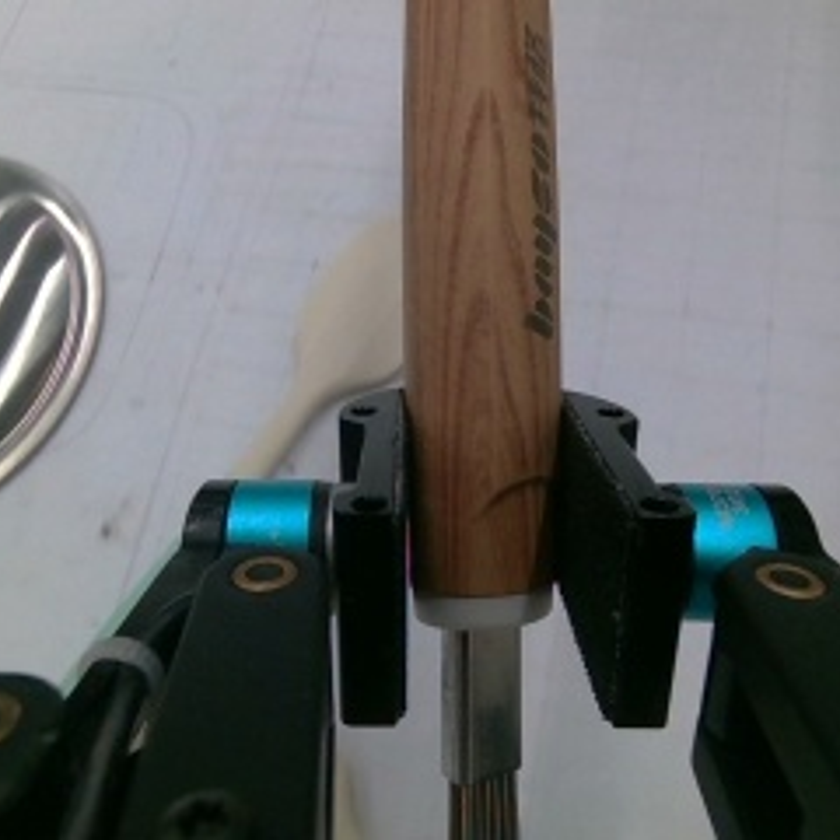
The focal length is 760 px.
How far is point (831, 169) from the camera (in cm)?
23.9
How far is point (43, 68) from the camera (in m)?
0.30
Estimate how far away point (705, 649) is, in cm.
19.8
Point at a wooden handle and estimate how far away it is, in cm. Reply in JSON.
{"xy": [481, 103], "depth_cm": 9.0}
